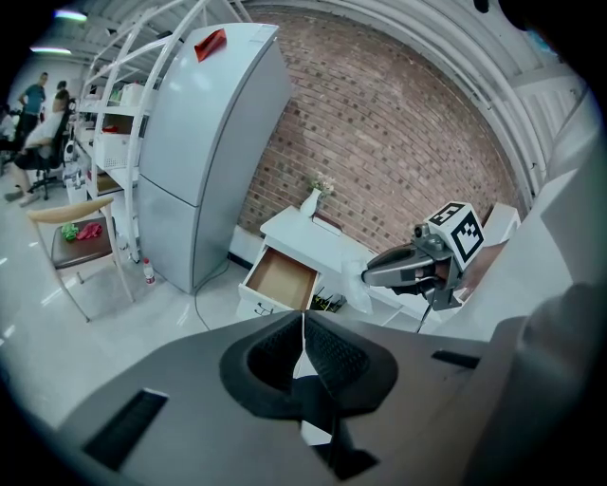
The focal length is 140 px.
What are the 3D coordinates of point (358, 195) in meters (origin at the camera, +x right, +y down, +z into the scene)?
(0.446, -0.379, 1.130)

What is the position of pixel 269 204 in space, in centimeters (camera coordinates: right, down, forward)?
(-30.6, -31.8, 123.6)

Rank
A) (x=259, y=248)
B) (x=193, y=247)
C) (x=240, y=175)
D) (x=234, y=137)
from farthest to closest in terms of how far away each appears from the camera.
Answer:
1. (x=259, y=248)
2. (x=240, y=175)
3. (x=193, y=247)
4. (x=234, y=137)

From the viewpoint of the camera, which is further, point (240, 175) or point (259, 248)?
point (259, 248)

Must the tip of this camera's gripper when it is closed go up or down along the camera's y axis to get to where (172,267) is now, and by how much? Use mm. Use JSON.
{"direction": "down", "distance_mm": 131}

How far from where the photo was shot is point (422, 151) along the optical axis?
0.910 meters

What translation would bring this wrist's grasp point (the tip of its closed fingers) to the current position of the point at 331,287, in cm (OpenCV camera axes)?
(25.6, 40.2, 124.5)

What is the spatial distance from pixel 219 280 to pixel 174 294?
40.0cm

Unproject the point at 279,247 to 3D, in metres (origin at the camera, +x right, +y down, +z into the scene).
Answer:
(-0.119, 0.032, 0.678)

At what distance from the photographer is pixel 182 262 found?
74.2 centimetres

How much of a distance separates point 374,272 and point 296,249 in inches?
18.34

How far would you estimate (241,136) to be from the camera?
0.634 meters

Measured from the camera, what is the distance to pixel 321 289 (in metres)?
1.424

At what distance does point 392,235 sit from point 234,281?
153.6 centimetres

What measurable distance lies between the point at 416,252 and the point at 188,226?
2.968 ft

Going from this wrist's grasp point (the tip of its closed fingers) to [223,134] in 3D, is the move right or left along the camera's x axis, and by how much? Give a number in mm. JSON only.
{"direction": "left", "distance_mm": 367}

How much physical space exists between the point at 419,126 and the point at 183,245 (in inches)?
76.92

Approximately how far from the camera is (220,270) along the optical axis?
1.261m

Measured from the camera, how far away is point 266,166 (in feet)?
3.651

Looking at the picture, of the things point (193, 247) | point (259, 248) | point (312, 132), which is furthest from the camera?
point (259, 248)

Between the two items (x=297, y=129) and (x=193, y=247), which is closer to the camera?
(x=193, y=247)

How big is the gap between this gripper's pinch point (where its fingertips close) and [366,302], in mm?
159

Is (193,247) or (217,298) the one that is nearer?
(193,247)

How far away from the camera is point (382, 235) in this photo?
123.9cm

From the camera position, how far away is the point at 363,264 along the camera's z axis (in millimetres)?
234

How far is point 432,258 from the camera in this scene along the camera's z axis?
0.168m

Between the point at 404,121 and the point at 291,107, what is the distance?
93.4cm
